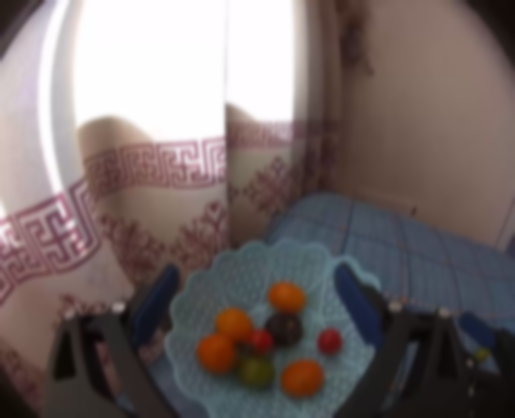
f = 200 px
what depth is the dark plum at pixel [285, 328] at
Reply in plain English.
Somewhere near 0.17 meters.

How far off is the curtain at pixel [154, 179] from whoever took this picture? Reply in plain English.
I'd estimate 0.20 meters.

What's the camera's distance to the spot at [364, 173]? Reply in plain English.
The depth is 1.07 meters.

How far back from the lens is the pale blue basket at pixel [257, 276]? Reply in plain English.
It's roughly 0.24 meters from the lens.

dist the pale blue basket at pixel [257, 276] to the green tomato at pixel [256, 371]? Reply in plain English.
About 0.12 meters, straight-line.

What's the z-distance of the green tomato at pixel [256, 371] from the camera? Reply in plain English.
0.13 meters, roughly.

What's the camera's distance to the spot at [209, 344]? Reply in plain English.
0.14 meters, roughly.

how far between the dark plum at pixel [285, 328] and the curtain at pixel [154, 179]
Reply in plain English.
Around 0.21 meters.

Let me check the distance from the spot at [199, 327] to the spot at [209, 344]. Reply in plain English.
0.04 meters or so.

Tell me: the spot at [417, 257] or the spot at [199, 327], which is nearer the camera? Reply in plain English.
The spot at [199, 327] is in front.

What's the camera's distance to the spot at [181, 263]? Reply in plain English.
I'd say 0.26 meters.

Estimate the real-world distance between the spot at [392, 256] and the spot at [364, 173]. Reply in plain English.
~0.96 meters

